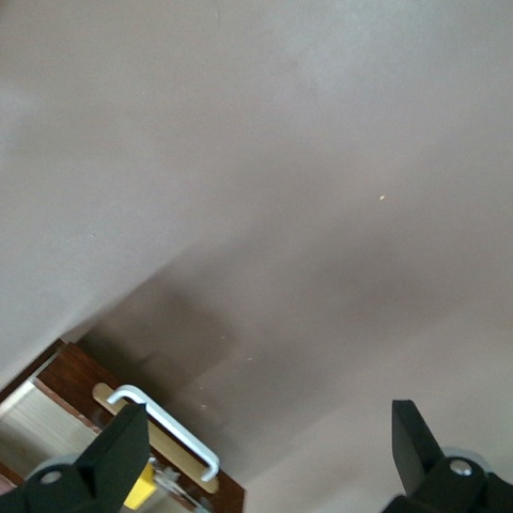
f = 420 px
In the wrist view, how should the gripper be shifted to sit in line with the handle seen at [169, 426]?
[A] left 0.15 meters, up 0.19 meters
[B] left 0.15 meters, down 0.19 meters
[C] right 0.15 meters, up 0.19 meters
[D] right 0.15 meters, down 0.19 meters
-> B
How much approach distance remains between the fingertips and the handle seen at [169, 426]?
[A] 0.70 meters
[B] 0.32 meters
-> B
